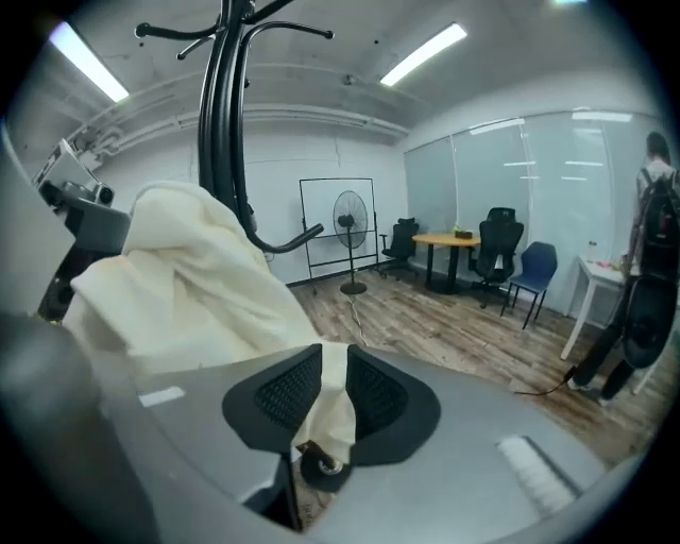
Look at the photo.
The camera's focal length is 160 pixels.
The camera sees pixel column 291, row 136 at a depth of 7.0 feet.
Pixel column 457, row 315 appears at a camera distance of 4.8 feet.
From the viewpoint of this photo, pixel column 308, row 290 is 8.3 feet away.
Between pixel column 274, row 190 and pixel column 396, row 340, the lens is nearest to pixel column 396, row 340.
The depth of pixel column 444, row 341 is 3.8 feet.
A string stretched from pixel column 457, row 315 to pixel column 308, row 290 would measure 6.8 feet.
